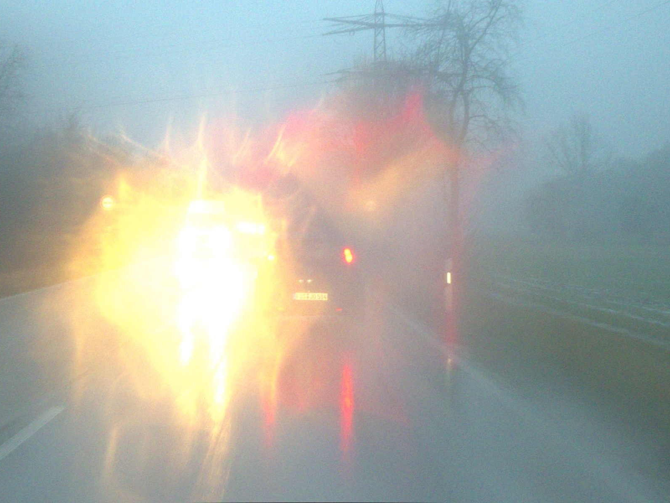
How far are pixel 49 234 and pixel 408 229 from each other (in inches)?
564

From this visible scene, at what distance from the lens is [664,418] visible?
35.7ft

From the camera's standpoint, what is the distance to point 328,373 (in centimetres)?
2032

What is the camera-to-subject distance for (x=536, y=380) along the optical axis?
49.1 feet

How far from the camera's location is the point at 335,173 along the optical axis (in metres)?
57.2

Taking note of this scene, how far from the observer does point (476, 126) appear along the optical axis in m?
44.5

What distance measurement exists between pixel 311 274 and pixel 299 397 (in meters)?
1.75

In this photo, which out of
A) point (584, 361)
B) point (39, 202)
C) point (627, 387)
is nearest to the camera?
point (627, 387)

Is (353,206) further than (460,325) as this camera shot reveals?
Yes

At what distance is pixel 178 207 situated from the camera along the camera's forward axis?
57.5 meters

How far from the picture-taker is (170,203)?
189ft

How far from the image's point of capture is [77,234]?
187 feet

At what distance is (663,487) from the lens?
8.85 meters

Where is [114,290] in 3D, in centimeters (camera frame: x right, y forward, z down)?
(-879, 5716, 155)

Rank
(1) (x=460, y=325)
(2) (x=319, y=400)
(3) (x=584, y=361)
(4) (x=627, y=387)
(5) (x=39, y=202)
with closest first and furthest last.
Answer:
(4) (x=627, y=387)
(3) (x=584, y=361)
(2) (x=319, y=400)
(1) (x=460, y=325)
(5) (x=39, y=202)

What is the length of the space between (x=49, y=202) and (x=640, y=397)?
46.7 m

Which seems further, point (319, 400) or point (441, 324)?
point (441, 324)

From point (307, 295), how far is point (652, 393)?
862 cm

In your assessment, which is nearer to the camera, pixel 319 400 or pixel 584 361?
pixel 584 361

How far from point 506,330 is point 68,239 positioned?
4038 centimetres

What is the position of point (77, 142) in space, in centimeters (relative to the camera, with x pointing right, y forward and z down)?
(-1025, 5683, -430)

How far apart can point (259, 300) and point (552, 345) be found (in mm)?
4856

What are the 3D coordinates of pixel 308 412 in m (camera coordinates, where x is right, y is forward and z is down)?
(-0.38, 20.24, 2.25)
